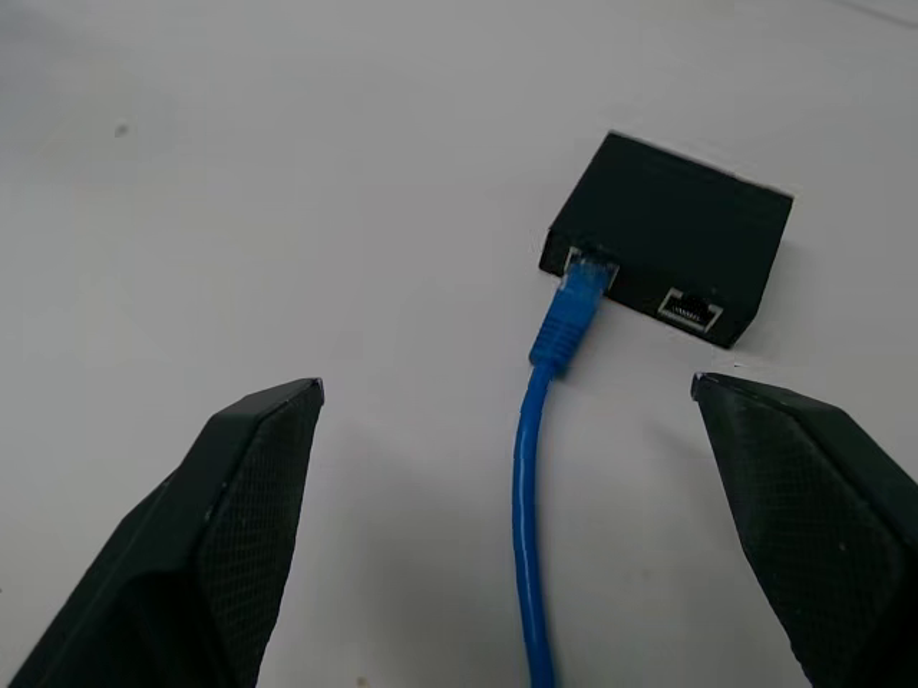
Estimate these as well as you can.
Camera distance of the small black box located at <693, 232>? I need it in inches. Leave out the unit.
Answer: 5.8
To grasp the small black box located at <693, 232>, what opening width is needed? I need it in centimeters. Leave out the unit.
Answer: 5.4
